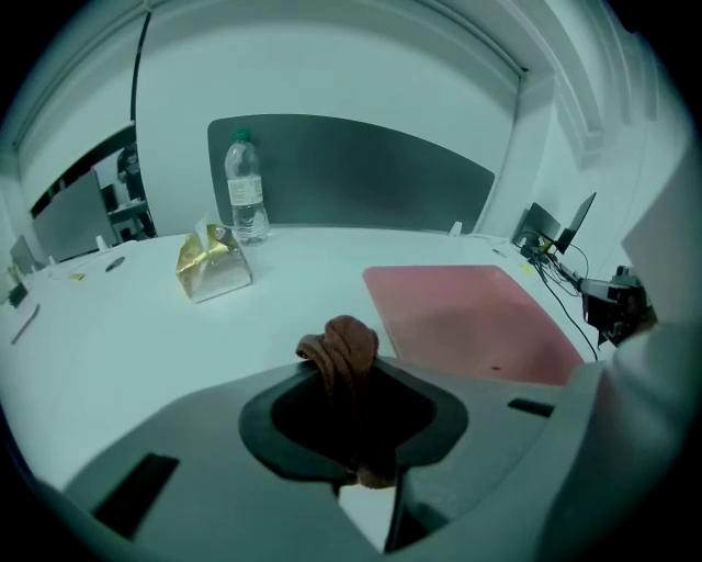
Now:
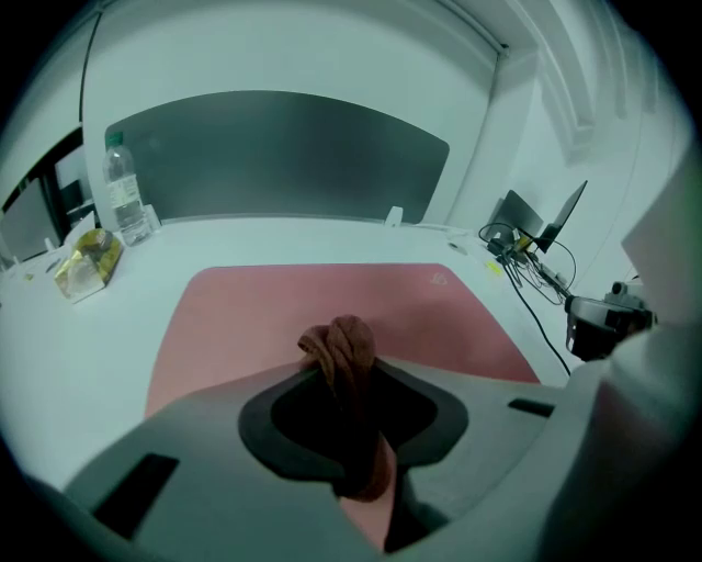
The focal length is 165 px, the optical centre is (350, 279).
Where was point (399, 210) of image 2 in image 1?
[459, 224]
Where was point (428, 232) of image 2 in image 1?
[475, 240]
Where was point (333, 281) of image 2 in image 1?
[451, 276]
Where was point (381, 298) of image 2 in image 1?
[478, 286]
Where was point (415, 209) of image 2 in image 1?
[469, 223]
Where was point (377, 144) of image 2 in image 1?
[453, 177]
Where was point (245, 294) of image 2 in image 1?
[411, 284]
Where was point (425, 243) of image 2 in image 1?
[479, 250]
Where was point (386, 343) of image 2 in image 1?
[492, 309]
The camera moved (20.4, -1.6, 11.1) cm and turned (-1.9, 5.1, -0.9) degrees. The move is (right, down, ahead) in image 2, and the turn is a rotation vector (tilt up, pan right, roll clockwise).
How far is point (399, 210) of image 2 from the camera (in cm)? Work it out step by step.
In image 1: (459, 224)
Lens distortion: too large to triangulate
Depth by eye: about 40.7 cm
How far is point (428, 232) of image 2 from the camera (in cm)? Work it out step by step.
In image 1: (475, 240)
Lens distortion: too large to triangulate
Depth by eye: about 47.9 cm
